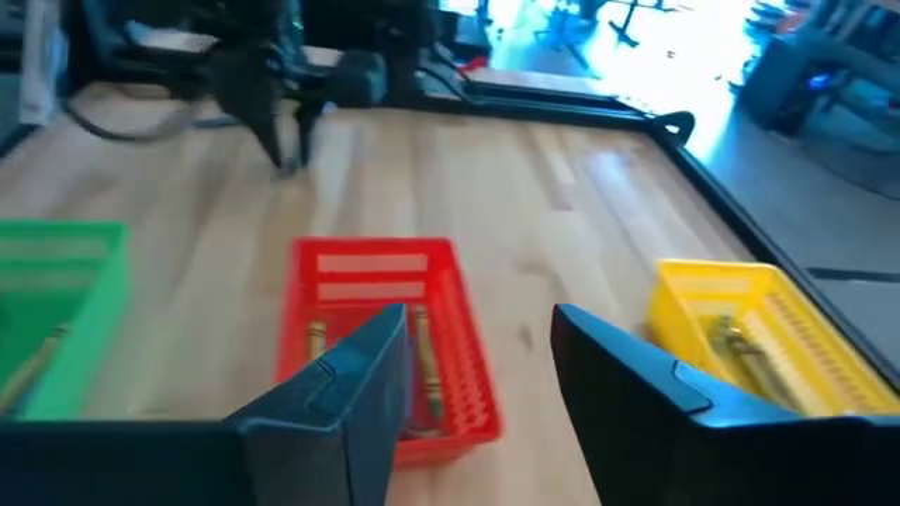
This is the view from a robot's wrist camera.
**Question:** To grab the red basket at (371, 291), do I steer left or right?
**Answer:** Left.

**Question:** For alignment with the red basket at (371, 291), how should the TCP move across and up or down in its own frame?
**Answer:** Left by 67 mm, then down by 91 mm.

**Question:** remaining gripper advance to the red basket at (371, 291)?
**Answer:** 212 mm.

